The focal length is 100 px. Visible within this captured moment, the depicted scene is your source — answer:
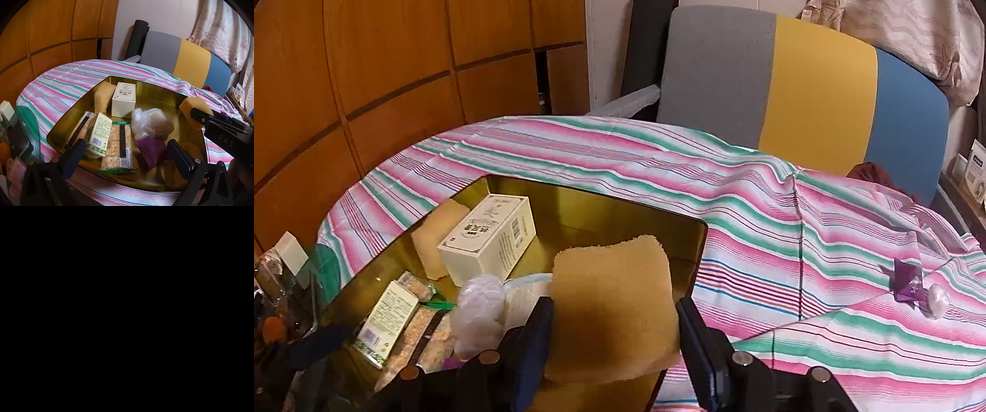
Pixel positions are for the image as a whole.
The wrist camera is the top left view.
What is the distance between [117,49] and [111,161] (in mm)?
1449

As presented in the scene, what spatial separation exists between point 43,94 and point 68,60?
545 mm

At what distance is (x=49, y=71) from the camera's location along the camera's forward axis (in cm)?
43.2

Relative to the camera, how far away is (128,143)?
0.509ft

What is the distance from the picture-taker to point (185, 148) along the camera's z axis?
0.133 meters

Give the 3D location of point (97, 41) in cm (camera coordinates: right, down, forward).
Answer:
(-32.3, -77.8, 84.4)

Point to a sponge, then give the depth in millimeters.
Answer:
[104, 96], 210 millimeters

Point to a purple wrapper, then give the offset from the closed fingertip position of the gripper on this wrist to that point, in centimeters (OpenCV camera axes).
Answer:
(150,152), offset (3.9, 3.0, 0.8)

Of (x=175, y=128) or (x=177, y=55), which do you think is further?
(x=177, y=55)

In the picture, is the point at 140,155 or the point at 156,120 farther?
the point at 156,120

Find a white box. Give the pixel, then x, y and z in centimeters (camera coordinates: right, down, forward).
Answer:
[124, 99], at (-0.3, -2.6, 21.1)

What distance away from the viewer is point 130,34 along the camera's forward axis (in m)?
1.003

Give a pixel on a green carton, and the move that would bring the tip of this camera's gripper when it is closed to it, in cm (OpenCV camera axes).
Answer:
(99,133), offset (-4.1, -0.1, 1.2)

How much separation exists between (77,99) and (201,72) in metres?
1.111

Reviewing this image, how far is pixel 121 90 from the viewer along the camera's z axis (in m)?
0.239

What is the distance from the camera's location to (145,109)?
0.275 metres

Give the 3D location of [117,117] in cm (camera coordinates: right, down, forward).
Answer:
(-2.1, 1.6, 23.7)

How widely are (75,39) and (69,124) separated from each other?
32.41 inches

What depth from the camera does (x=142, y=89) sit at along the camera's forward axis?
30.9 cm

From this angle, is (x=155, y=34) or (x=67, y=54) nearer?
(x=67, y=54)

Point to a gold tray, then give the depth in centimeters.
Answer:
(158, 88), 29.2 centimeters

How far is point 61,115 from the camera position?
0.708 ft
